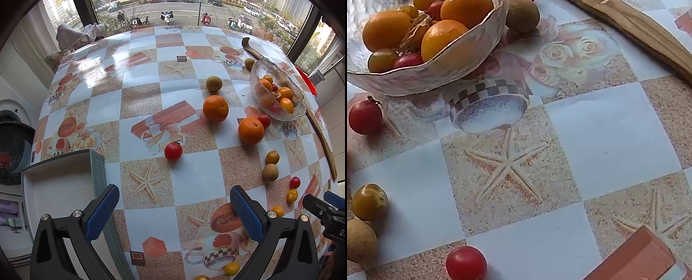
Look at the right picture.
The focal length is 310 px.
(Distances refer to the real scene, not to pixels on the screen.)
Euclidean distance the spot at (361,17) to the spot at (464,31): 9.7 centimeters.
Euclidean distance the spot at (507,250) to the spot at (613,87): 12.0 centimeters.
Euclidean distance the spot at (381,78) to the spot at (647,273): 17.5 centimeters.
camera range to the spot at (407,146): 18.2 centimeters.
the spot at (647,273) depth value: 13.9 centimeters.
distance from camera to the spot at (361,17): 20.6 centimeters.
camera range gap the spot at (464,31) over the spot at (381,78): 2.6 centimeters.
